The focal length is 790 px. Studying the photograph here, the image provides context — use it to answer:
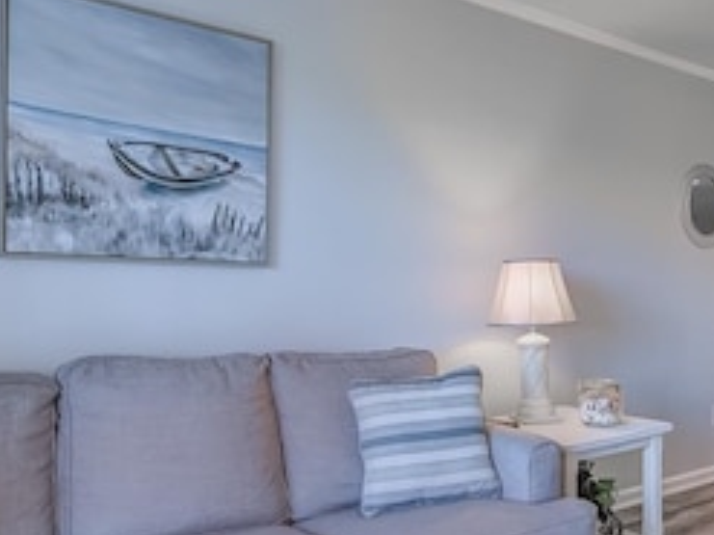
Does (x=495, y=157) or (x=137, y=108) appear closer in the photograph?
(x=137, y=108)

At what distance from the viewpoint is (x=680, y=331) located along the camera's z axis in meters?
3.89

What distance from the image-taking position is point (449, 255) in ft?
10.3

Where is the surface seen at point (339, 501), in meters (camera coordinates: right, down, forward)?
(-0.03, 0.69, 2.36)

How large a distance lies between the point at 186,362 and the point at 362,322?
2.52ft

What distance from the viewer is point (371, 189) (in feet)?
9.77

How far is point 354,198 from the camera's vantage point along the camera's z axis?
2.94 meters

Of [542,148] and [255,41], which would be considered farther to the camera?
[542,148]

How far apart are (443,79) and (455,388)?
1.33 meters

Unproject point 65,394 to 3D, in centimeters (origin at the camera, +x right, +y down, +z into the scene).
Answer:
(-73, 34, 223)

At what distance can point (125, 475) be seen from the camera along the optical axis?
7.00 ft

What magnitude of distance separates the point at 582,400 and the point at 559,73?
151 centimetres

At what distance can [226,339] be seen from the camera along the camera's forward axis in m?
2.71

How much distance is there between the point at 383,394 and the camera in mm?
2405

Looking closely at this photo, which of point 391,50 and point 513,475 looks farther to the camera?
point 391,50

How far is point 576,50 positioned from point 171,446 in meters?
2.51

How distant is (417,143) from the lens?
3083mm

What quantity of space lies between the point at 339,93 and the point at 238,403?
1193 millimetres

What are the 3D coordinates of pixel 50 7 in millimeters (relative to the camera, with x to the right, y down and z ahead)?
(-819, -722, 2445)

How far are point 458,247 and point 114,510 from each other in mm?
1627

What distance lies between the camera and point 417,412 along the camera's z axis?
2372mm
